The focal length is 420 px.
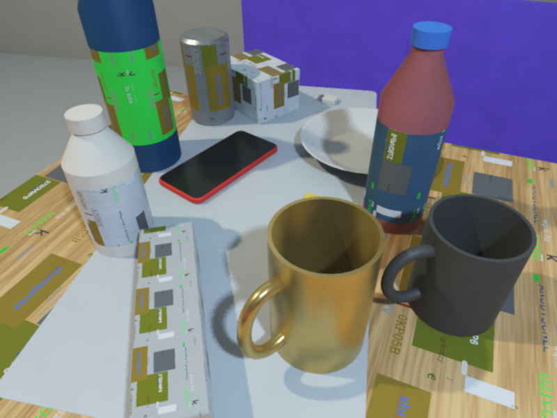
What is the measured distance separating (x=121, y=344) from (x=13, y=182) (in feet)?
6.712

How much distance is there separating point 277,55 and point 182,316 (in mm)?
775

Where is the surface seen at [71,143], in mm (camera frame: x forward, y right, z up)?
(349, -174, 55)

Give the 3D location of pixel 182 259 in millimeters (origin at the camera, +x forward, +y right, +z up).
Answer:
(356, -82, -43)

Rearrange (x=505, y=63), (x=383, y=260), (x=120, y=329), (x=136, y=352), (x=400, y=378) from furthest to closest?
(x=505, y=63)
(x=383, y=260)
(x=120, y=329)
(x=400, y=378)
(x=136, y=352)

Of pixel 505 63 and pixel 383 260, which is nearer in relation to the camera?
pixel 383 260

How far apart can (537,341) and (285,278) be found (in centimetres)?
22.8

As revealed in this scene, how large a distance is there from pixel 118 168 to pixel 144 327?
0.138 metres

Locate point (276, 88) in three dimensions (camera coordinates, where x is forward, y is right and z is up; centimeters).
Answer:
(60.1, -0.3, 17.4)

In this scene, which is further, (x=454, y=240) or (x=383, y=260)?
(x=383, y=260)

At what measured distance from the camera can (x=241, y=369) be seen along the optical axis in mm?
320

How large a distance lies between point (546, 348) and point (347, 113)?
38.3 centimetres

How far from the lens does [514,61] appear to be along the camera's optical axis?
77.2cm

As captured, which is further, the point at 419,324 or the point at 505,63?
the point at 505,63

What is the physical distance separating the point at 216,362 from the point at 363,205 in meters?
0.230

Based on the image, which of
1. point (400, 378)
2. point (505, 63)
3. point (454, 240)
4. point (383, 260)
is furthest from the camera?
point (505, 63)

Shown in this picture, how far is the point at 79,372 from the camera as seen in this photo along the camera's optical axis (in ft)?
1.046

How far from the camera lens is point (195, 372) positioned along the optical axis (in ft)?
0.910

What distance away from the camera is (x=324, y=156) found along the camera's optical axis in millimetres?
530

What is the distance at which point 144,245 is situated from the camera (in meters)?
0.369

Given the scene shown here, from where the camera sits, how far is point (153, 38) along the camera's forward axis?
0.442m

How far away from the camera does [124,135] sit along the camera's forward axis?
49.1cm

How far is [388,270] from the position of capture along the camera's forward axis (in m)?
0.314
